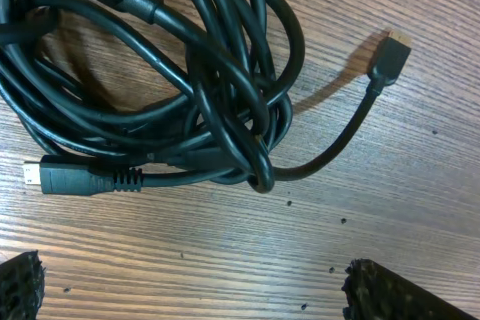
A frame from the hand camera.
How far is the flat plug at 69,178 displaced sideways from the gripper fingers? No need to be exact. left by 0.05 metres
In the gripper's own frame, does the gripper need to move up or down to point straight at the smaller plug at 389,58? up
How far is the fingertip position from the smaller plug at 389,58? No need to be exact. 0.15 metres
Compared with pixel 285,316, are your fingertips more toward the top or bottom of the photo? top
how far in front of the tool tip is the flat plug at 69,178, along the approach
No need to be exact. 0.04 metres
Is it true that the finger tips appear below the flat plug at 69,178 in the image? yes
